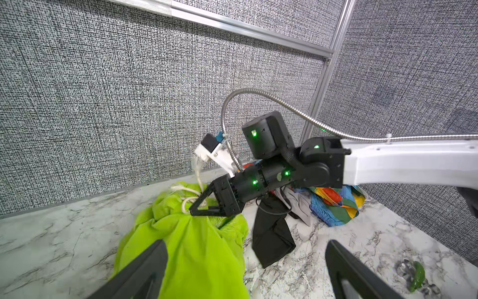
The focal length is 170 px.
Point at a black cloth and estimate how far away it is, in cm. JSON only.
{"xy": [271, 238], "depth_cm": 44.9}
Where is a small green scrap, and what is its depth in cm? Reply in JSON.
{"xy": [416, 274], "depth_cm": 41.0}
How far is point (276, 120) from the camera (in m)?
0.271
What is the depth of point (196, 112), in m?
0.582
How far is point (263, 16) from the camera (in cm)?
55.8
